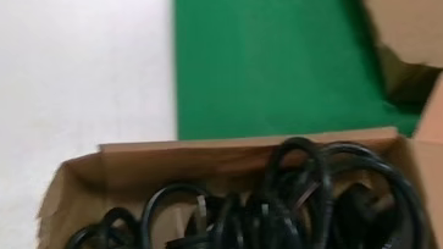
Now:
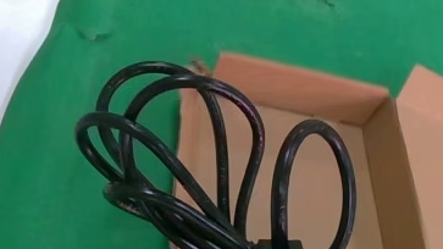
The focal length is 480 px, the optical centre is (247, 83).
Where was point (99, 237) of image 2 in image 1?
[283, 5]
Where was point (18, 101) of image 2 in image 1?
out of view
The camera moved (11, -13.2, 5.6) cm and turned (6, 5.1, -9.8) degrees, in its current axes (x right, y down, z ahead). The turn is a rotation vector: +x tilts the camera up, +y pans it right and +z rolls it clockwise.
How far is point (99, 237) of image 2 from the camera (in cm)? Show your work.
In image 1: (283, 5)
Lens distortion: small
With the camera's turn undone = (283, 5) rotated by (-6, -5.1, 9.8) degrees = (249, 59)
Parallax in y = 59 - 237 = -178 px
Pixels from centre = 59 - 83 = -24 px
Depth = (focal length × move down - pixels from centre × move ahead) / parallax = (480 × (-13.2) - (-24) × 5.6) / (-178) = (-6336 - (-134.4)) / (-178) = -6201.6 / (-178) = 34.8 cm
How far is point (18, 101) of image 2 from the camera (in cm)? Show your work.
In image 1: out of view, so can't triangulate
Depth by eye ≈ 38.3 cm
